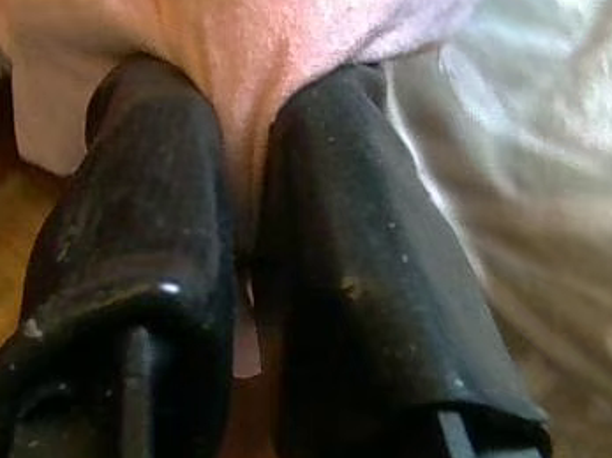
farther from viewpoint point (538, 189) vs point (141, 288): Point (538, 189)
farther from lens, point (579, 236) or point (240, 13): Point (579, 236)
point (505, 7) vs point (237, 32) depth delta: 32.9cm
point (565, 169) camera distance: 38.2cm
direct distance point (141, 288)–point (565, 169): 34.4cm
